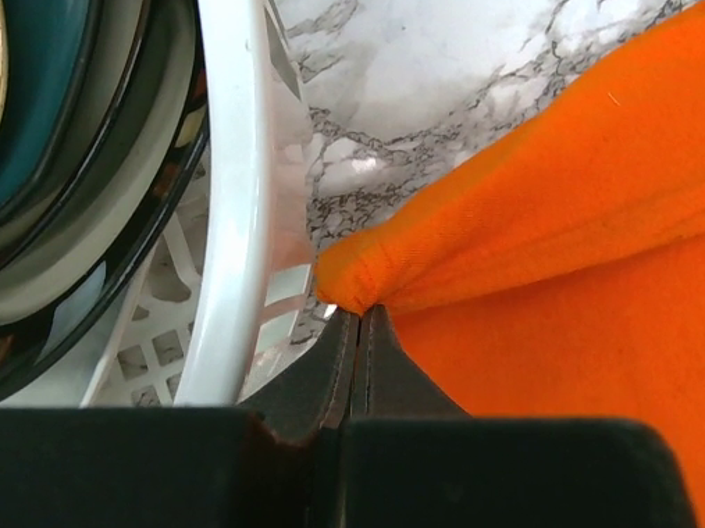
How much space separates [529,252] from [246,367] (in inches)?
6.41

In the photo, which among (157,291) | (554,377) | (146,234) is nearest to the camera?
(146,234)

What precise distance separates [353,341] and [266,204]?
33 mm

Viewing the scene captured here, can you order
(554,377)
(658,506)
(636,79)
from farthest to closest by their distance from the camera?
(554,377) → (636,79) → (658,506)

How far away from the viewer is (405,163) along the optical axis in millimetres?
261

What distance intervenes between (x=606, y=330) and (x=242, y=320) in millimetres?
194

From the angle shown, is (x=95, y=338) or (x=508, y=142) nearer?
(x=95, y=338)

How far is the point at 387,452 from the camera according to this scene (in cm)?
3.2

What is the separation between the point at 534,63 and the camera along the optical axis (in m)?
0.247

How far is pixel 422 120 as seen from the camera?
259mm

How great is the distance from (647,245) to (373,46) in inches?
6.22

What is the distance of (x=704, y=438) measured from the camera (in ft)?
0.779

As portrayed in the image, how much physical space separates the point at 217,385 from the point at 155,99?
114 millimetres

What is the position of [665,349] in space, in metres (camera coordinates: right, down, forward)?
(0.143, 0.039, 0.240)

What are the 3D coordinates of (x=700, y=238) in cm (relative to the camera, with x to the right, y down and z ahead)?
(15.5, -1.1, 23.2)

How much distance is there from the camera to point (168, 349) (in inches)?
11.23

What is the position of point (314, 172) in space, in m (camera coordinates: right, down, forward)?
(-0.018, -0.045, 0.271)

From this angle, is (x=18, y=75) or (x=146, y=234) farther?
(x=18, y=75)

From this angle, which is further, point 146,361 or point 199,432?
point 146,361

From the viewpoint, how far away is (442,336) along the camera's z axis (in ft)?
0.835

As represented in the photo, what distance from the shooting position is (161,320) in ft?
0.923

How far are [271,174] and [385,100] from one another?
16.5 cm

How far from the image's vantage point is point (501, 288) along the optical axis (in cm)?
24.3
